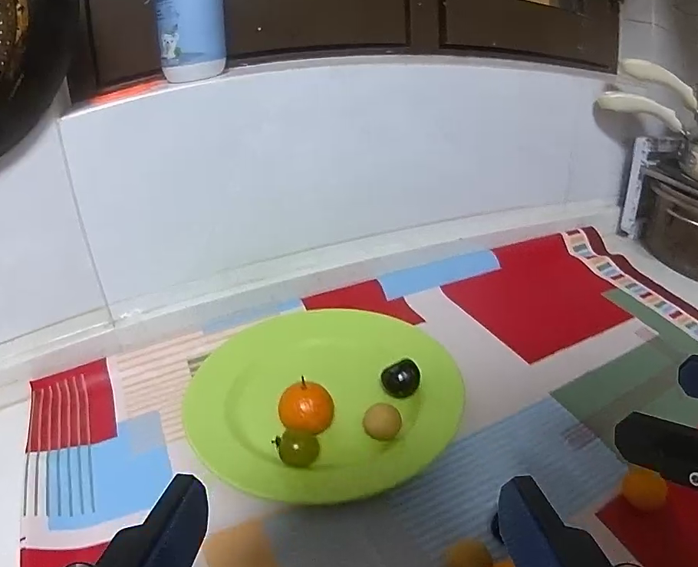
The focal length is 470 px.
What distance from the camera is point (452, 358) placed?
1.352 ft

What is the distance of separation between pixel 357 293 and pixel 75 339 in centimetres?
28.8

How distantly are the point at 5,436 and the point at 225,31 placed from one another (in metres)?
0.424

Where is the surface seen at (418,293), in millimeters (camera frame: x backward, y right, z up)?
(-504, 75, -11)

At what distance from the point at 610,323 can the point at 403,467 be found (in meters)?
0.305

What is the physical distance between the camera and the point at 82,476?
29.9 cm

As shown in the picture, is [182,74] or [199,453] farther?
[182,74]

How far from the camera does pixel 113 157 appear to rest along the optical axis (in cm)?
35.9

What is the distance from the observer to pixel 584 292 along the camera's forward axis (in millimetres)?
507

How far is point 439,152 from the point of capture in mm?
495

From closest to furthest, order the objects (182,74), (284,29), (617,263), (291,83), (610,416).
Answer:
(610,416), (182,74), (291,83), (284,29), (617,263)

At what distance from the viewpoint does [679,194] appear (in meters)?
0.522

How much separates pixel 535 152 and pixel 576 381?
0.311m

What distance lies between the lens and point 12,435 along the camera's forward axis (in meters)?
0.341

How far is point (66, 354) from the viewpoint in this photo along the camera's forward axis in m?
0.391

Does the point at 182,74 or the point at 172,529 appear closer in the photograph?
the point at 172,529

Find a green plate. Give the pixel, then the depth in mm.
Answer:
(235, 443), 317 mm

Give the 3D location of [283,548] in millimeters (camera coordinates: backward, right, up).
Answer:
(-252, -41, -160)
